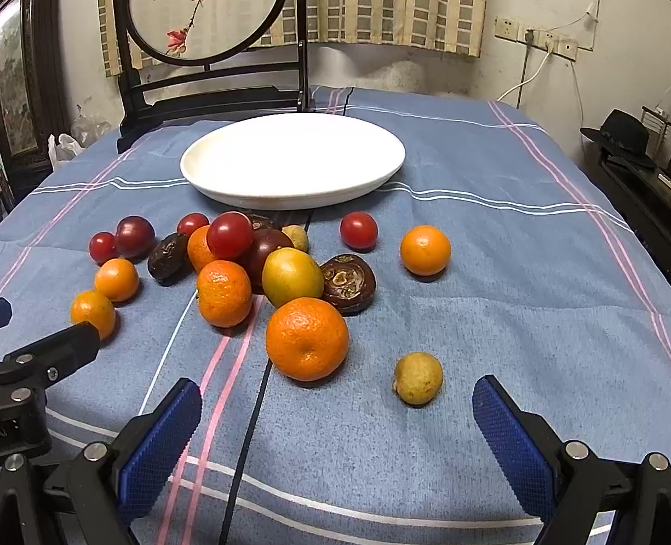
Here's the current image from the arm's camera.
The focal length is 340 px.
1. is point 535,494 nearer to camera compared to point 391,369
Yes
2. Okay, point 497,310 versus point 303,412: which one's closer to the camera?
Point 303,412
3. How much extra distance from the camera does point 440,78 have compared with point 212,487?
89.6 centimetres
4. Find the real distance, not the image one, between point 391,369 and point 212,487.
12.1 centimetres
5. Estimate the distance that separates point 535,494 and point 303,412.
13.4 centimetres
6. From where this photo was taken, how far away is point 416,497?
13.4 centimetres
